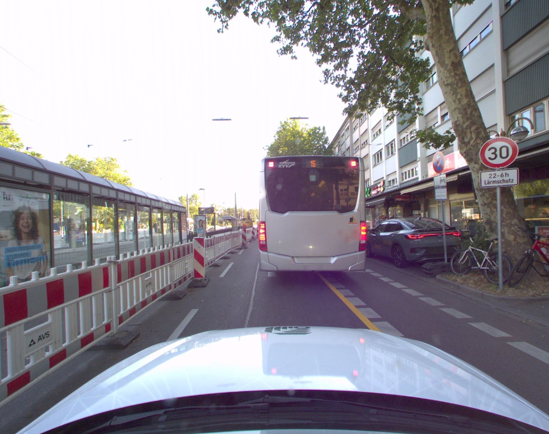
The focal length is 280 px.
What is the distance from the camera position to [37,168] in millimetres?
5743

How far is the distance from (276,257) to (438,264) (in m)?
4.42

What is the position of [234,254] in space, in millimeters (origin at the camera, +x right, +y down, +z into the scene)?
(-1946, 1839, 13977)

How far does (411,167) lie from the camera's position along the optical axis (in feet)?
67.9

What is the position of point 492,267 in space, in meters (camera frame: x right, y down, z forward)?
(4.47, 1.01, 5.51)

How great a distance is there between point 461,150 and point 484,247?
225 cm

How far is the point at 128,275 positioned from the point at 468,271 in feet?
23.2

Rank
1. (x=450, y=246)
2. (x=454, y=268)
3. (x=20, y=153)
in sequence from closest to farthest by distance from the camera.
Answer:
1. (x=20, y=153)
2. (x=454, y=268)
3. (x=450, y=246)

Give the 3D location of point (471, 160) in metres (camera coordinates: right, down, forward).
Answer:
(4.29, -1.20, 5.90)

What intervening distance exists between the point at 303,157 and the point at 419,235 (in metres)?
4.27

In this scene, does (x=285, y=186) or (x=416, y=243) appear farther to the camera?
(x=416, y=243)

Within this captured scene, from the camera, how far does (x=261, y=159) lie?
6.53 metres

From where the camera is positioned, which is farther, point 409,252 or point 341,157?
point 409,252

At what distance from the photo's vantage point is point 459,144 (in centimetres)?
610

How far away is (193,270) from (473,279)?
6.56m

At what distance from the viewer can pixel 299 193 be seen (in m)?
6.37

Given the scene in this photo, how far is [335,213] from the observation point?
6.29 metres

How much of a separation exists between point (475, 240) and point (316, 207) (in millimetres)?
3819

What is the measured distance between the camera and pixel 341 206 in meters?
6.36

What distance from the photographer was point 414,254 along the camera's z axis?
8198 mm

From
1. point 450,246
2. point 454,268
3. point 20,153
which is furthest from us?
point 450,246

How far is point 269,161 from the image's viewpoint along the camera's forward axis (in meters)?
6.51
